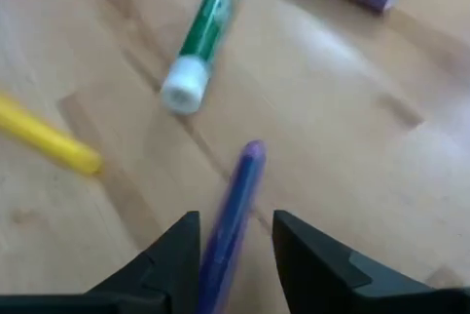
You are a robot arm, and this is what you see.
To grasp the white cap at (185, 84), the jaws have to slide left.
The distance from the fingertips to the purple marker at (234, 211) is 1.1 cm.
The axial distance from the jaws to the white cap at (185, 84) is 4.1 cm.
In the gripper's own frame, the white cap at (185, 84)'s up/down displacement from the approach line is 4.4 cm up.
